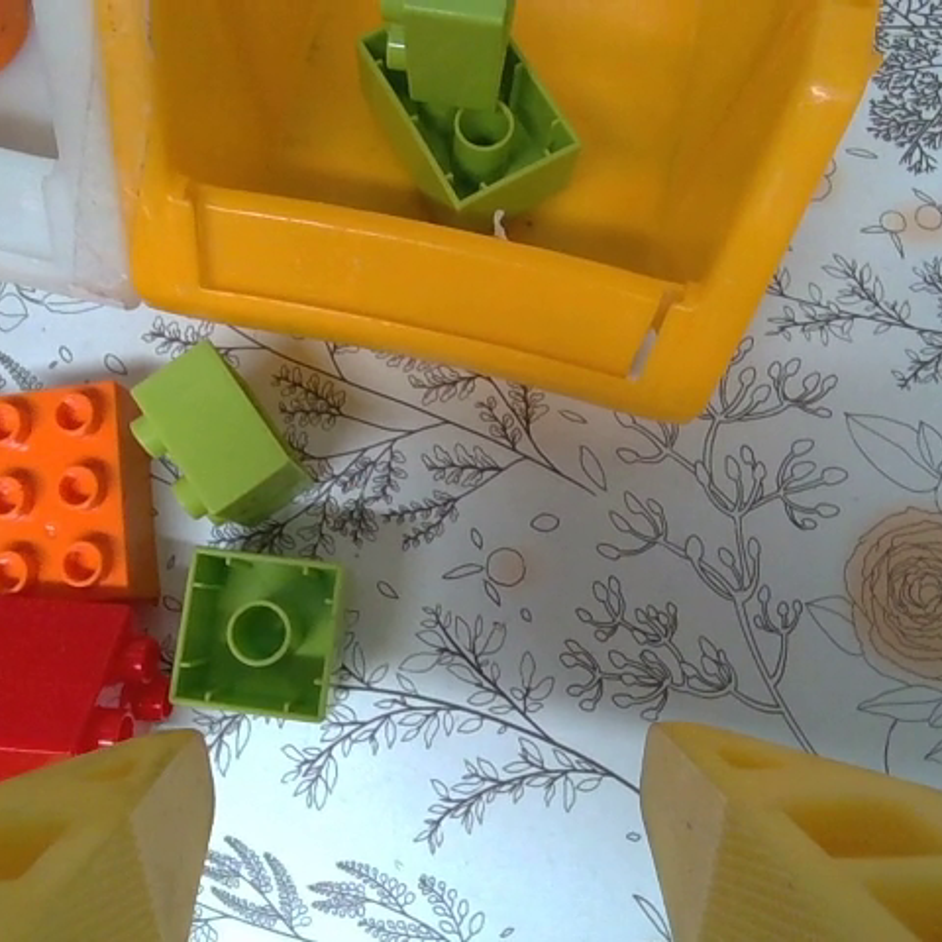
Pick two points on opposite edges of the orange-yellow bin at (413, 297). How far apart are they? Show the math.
Actual size ≈ 12.0 cm
Edge pixels: (126, 210), (805, 210)
Size in the image = 805 - 126 = 679 px
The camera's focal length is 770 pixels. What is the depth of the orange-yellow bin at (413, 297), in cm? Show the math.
Depth = focal length * actual size / size in the image = 770 * 12.0 / 679 = 13.6 cm
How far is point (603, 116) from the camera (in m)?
0.194
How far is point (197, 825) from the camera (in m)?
0.089
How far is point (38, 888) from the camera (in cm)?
5.9
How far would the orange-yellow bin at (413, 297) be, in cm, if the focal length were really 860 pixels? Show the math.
Depth = focal length * actual size / size in the image = 860 * 12.0 / 679 = 15.2 cm
